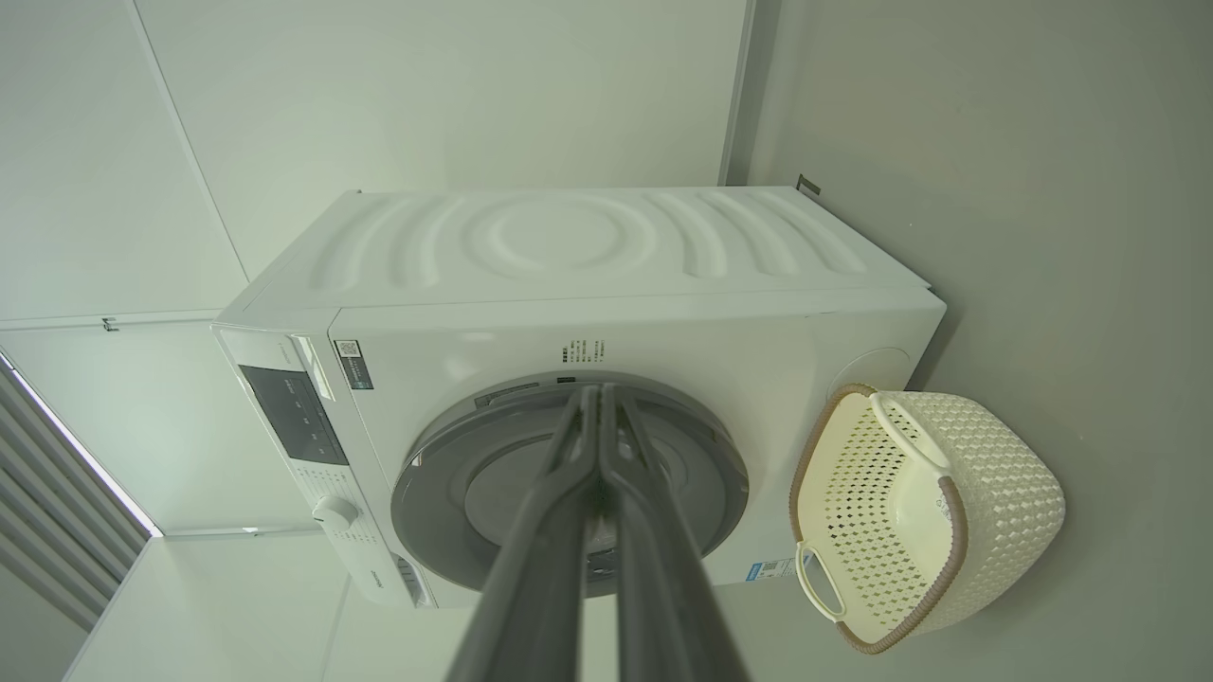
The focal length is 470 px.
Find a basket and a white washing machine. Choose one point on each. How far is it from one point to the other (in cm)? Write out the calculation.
Basket: pixel (929, 503), depth ~ 57.5 cm
White washing machine: pixel (448, 304), depth ~ 47.9 cm
Difference across the image ~ 61.8 cm
Depth difference = 57.5 - 47.9 = 9.6 cm
Total distance = sqrt(difference across the image**2 + depth difference**2) = sqrt(61.8**2 + 9.6**2) = 62.5 cm
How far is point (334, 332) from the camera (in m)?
0.445
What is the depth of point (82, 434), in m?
1.219
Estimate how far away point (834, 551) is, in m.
0.612
